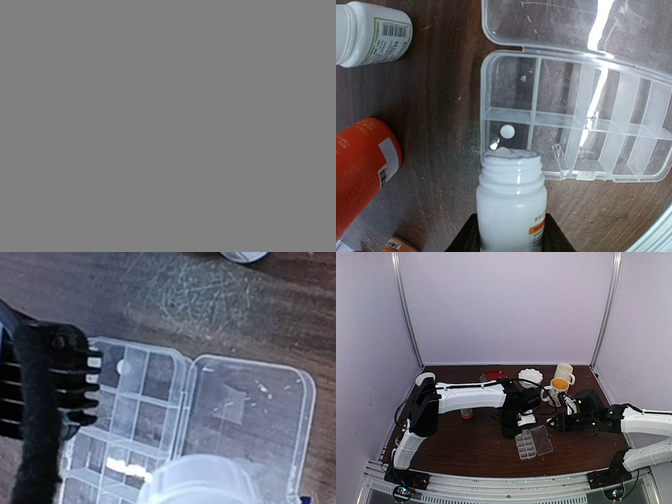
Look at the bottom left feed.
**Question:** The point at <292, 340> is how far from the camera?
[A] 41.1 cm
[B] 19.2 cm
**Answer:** B

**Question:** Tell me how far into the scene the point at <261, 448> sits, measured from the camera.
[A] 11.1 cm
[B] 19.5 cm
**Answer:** B

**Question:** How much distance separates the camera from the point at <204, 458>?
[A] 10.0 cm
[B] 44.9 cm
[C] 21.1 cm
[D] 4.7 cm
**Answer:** A

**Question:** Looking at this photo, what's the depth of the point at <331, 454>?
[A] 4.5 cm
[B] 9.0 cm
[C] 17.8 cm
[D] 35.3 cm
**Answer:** C

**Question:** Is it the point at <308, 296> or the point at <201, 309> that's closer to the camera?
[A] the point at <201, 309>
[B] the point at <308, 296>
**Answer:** B

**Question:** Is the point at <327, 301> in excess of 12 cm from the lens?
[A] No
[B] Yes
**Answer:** B

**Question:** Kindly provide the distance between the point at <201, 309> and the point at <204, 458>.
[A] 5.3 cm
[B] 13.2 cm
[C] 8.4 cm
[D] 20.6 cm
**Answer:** B

